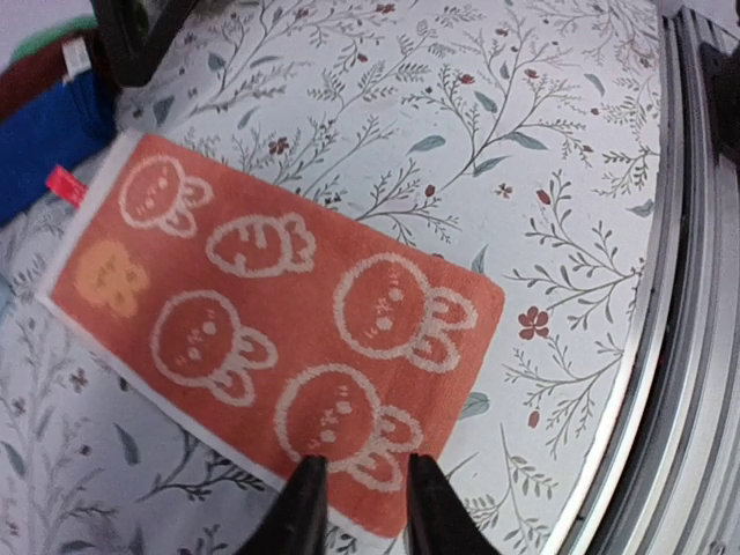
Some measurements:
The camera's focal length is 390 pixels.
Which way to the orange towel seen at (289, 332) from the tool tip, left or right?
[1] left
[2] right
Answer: [1]
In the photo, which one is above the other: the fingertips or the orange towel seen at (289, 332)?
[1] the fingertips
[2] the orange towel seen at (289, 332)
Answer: [2]
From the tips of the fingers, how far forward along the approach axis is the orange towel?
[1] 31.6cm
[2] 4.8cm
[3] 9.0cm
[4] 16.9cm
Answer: [3]
